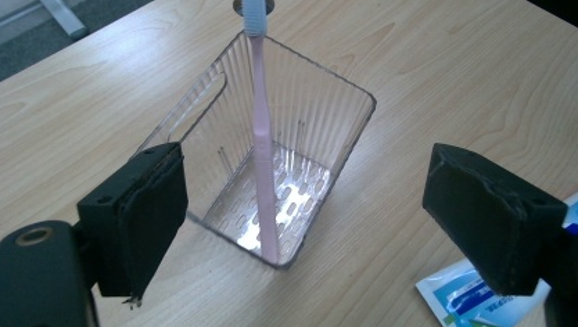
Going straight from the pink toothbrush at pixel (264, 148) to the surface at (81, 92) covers 22.5 centimetres.
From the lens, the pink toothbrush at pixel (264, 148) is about 19.0 centimetres away.
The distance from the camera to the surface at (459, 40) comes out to 33.2 centimetres.
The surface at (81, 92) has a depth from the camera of 29.4 centimetres.
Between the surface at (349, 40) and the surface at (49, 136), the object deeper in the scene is the surface at (349, 40).
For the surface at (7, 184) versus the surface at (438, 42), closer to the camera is the surface at (7, 184).
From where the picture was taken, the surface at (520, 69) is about 31.6 centimetres away.
